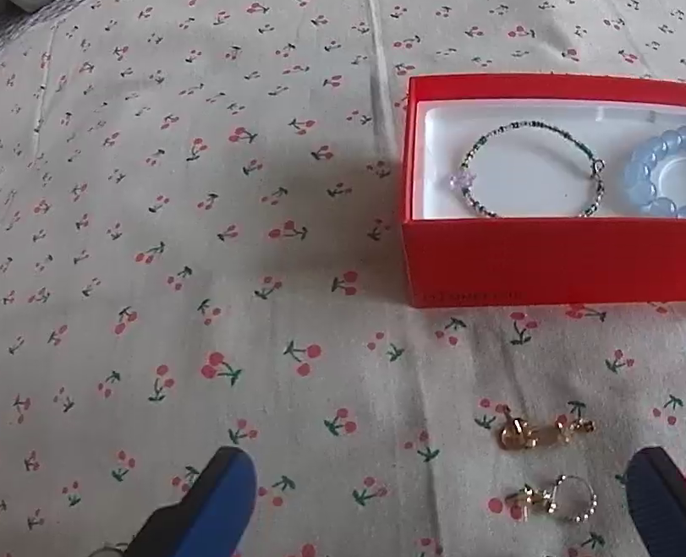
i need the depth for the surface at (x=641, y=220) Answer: 16.1 centimetres
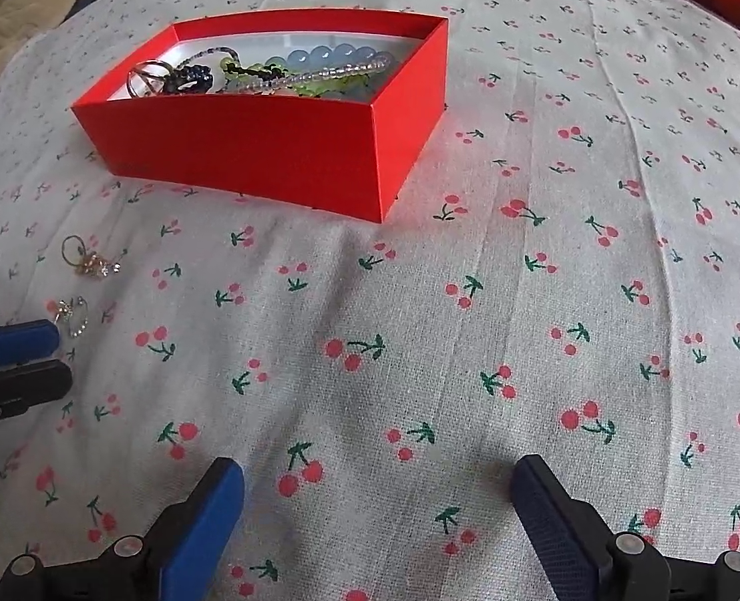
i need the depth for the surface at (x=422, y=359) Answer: 12.7 centimetres
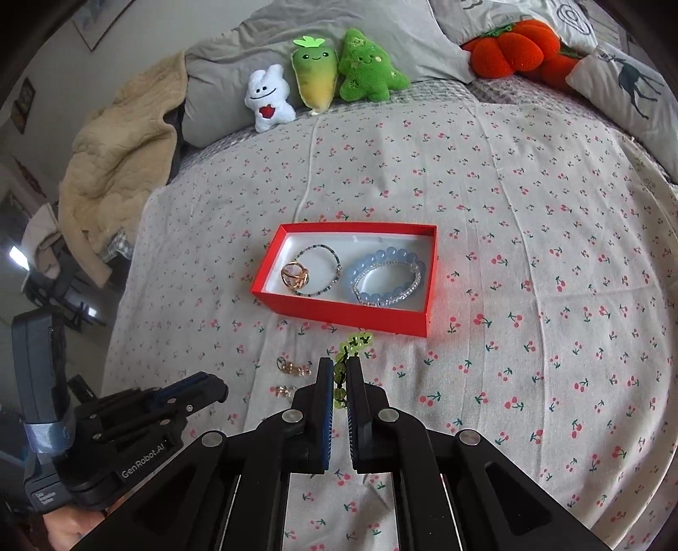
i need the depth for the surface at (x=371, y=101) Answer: 47.9 centimetres
